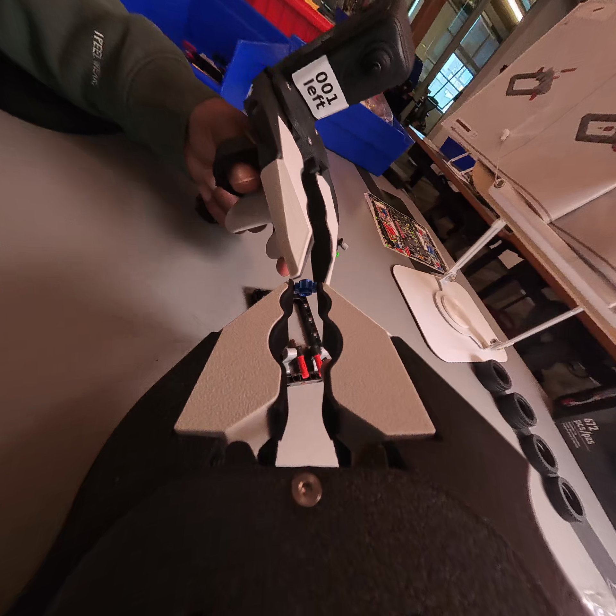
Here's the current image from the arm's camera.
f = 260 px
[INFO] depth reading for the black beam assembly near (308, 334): 240 millimeters
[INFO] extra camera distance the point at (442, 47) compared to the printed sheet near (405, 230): 4242 millimeters
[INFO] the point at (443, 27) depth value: 4705 millimeters
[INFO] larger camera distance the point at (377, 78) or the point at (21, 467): the point at (377, 78)
